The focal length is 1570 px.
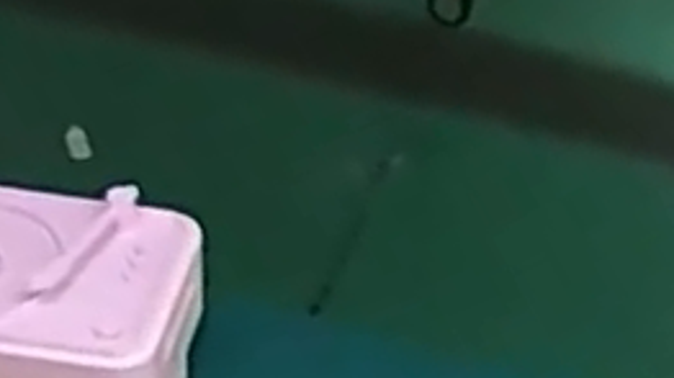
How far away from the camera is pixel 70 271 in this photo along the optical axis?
1.860 feet

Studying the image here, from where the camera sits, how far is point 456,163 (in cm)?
76.3

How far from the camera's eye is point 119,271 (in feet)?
1.900

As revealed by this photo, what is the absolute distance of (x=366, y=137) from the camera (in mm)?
786

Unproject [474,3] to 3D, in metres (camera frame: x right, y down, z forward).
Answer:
(0.070, -0.093, 0.797)

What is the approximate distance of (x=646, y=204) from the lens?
0.742m

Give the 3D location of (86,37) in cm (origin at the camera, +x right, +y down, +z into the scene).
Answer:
(-12.8, -7.7, 81.5)

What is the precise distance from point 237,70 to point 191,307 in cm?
23.7

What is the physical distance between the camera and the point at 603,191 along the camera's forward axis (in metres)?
0.737

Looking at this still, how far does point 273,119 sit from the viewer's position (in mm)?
795

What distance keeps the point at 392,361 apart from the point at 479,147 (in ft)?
0.456

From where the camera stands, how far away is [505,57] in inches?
31.48

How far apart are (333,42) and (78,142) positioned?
0.467 ft

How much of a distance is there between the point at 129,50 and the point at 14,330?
0.288 m

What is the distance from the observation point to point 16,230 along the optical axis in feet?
1.936

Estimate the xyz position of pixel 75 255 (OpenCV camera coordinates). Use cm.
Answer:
(-9.4, 2.4, 57.3)

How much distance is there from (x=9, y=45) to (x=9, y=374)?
0.305 m
